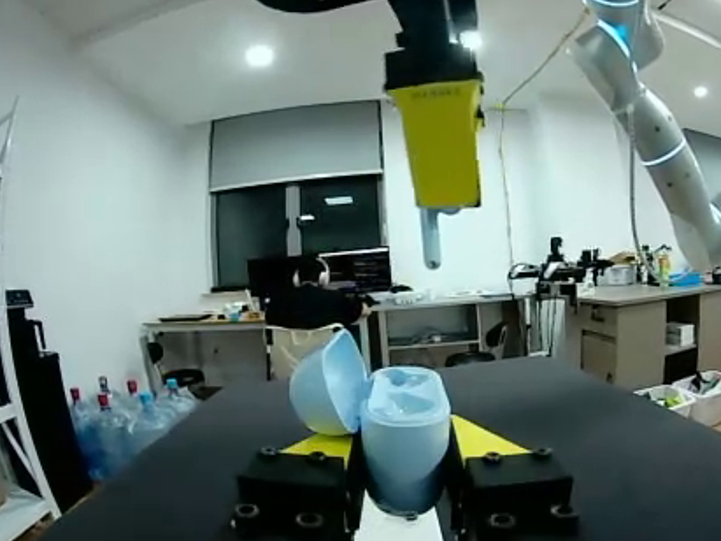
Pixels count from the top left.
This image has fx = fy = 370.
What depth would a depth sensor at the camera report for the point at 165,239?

Around 284 cm.

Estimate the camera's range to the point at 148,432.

Around 134 cm.

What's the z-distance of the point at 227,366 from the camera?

Around 284 cm.

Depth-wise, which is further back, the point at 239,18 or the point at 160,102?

The point at 160,102.

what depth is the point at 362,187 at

Around 313 cm.

